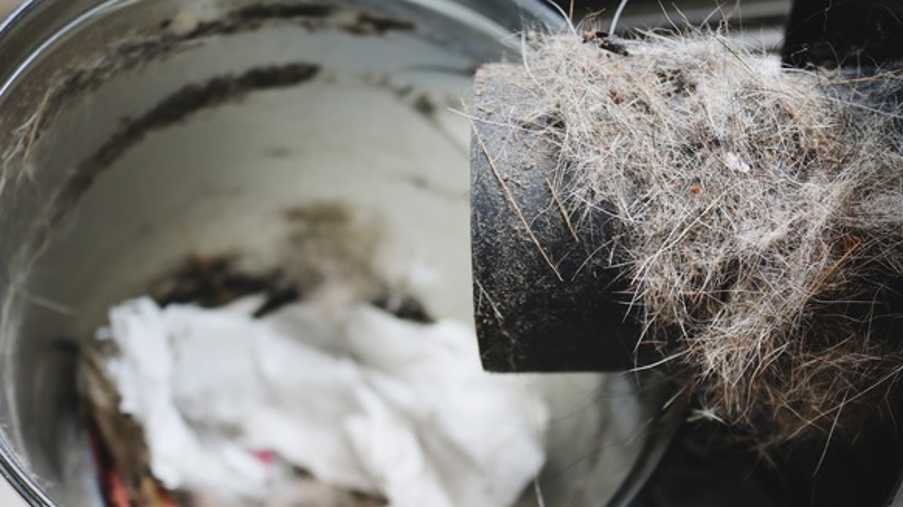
In this picture, how far from the camera is the dust debris @ (754,214) (inches)? Reply in plain English.
It's about 17.2 inches away.
I want to know how far the crumpled white tissue is from the camera. Use inches. Reply in plain English.
22.3 inches or so.
